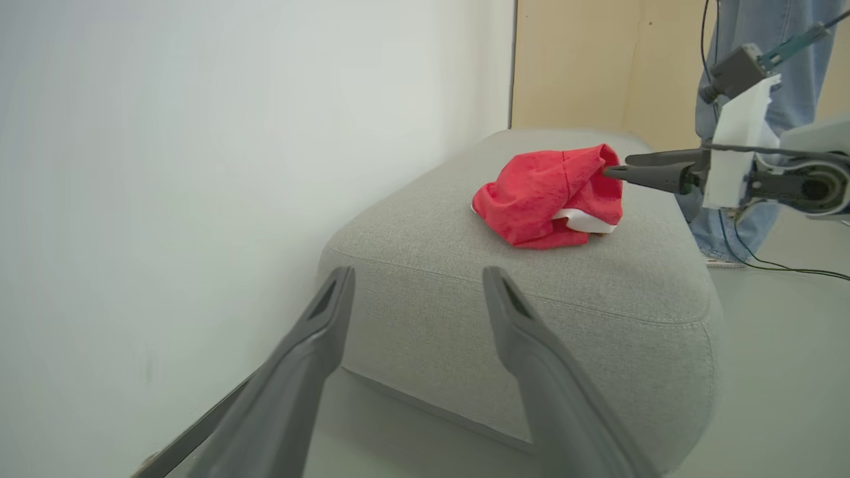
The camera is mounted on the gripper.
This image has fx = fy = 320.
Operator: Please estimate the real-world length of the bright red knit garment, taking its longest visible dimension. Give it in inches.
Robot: Approx. 7.4 in
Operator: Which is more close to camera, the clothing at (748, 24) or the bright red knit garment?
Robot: The bright red knit garment
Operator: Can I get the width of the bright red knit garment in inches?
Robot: Approx. 4.8 in
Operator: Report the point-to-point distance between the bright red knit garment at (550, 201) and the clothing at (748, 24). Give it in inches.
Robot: Approx. 28.8 in
